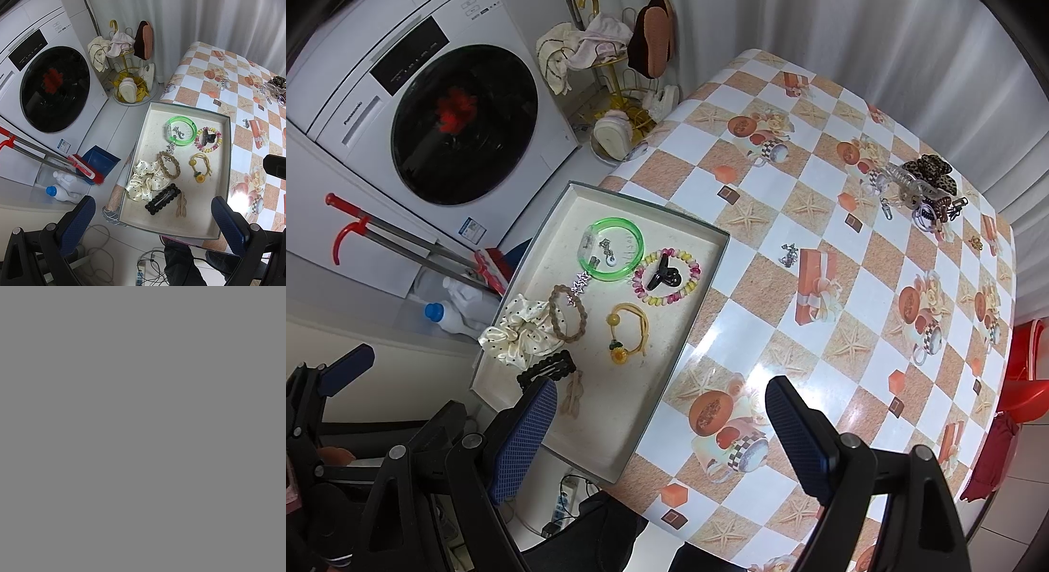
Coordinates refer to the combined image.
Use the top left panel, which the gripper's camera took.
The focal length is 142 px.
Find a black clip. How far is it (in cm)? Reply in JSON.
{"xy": [163, 199], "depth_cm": 29.0}
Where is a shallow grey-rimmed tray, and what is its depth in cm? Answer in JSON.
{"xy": [197, 218], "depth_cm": 27.9}
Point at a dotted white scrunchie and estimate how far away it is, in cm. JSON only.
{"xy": [142, 181], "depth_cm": 29.0}
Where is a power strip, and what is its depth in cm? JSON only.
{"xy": [142, 273], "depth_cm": 66.5}
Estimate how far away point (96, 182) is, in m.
0.800
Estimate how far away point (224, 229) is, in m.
0.081
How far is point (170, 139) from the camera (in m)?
0.318
